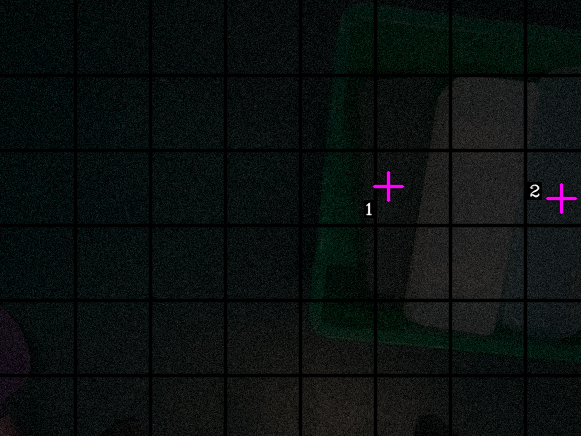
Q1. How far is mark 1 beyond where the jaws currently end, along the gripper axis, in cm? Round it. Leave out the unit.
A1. 20

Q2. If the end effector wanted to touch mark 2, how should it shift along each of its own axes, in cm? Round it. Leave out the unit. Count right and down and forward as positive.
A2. [+25, -2, +18]

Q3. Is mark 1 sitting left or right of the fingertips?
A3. right

